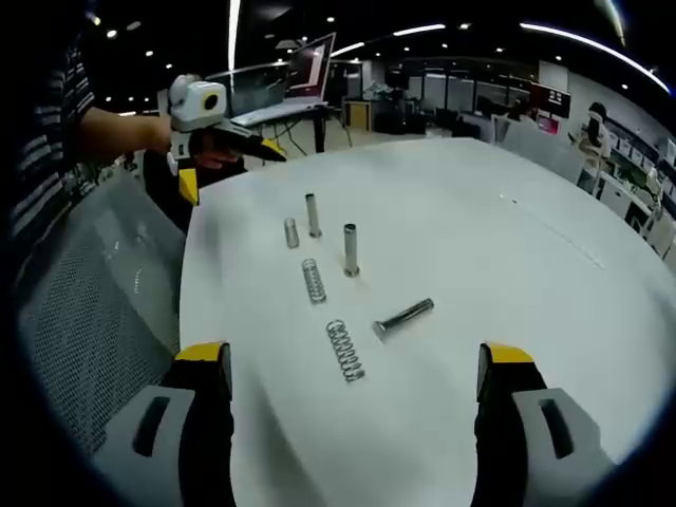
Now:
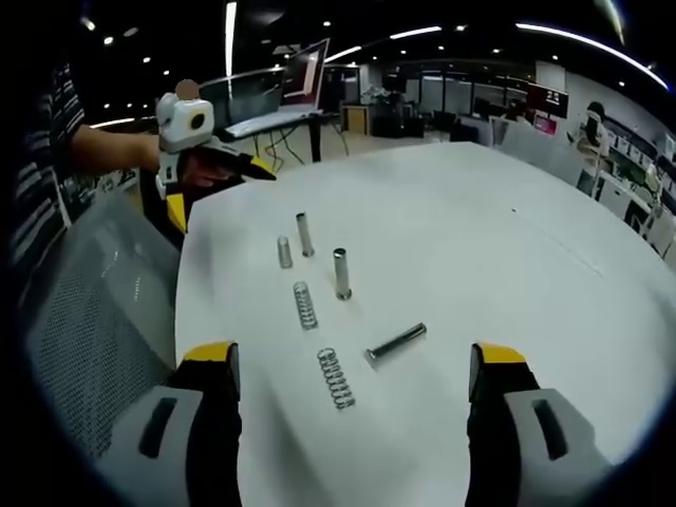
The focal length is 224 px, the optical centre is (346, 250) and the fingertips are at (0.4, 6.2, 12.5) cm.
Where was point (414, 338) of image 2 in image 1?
[421, 312]
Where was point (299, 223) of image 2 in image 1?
[308, 203]
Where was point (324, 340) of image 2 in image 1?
[333, 314]
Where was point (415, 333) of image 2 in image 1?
[423, 307]
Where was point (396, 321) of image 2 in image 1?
[403, 297]
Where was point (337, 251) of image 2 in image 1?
[347, 226]
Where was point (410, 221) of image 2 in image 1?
[414, 206]
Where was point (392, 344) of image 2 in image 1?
[400, 317]
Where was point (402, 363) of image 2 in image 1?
[410, 337]
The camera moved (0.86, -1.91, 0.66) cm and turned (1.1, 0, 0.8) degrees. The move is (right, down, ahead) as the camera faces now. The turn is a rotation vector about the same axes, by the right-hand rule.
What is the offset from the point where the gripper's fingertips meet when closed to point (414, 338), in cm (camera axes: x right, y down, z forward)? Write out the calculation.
Same point in image 1: (421, 312)
Lens distortion: too large to triangulate
Depth by eye ≈ 18.5 cm
Right of the camera ≈ 6.2 cm
Down from the camera ≈ 7.9 cm
From the fingertips = (right, down, depth) - fingertips = (6.2, 7.9, 18.5) - (0.4, 6.2, 12.5) = (5.8, 1.7, 6.0) cm
Between the fingers? no
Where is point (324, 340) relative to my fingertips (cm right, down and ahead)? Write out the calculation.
Same point in image 1: (333, 314)
Lens distortion: too large to triangulate
Depth by eye ≈ 19.1 cm
Right of the camera ≈ -1.9 cm
Down from the camera ≈ 8.1 cm
From the fingertips = (right, down, depth) - fingertips = (-1.9, 8.1, 19.1) - (0.4, 6.2, 12.5) = (-2.3, 1.9, 6.6) cm
Between the fingers? no
